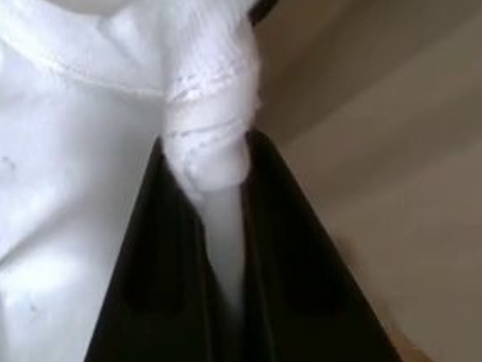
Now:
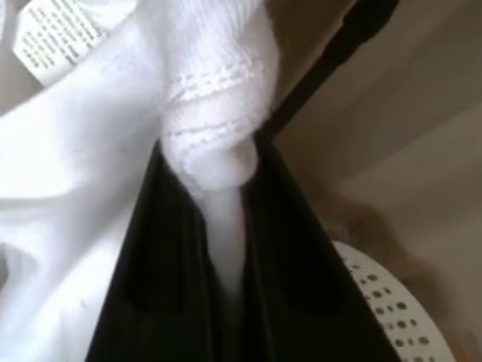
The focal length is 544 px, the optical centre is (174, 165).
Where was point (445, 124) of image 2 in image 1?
[351, 101]
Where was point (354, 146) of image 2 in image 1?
[272, 124]
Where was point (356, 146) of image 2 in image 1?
[273, 124]
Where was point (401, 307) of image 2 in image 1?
hidden
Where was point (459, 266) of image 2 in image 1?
[368, 236]
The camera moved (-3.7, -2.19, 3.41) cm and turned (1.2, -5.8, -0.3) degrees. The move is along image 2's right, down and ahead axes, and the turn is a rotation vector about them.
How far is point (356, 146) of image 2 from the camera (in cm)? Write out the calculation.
In image 1: (273, 124)
Lens distortion: small
With the camera's turn undone = (273, 124) rotated by (-1.2, 5.8, 0.3) degrees = (331, 135)
Shift in x = 331 - 356 = -25 px
Pixels from centre = 331 - 174 = 157 px
Depth = (focal length · move right - pixels from centre · move ahead) / shift = (544 · (-3.7) - 157 · 3.41) / (-25) = (-2012.8 - 535.37) / (-25) = -2548.17 / (-25) = 101.9 cm
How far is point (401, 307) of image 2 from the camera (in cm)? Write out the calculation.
In image 1: hidden, so can't triangulate
Depth by eye ≈ 95.6 cm
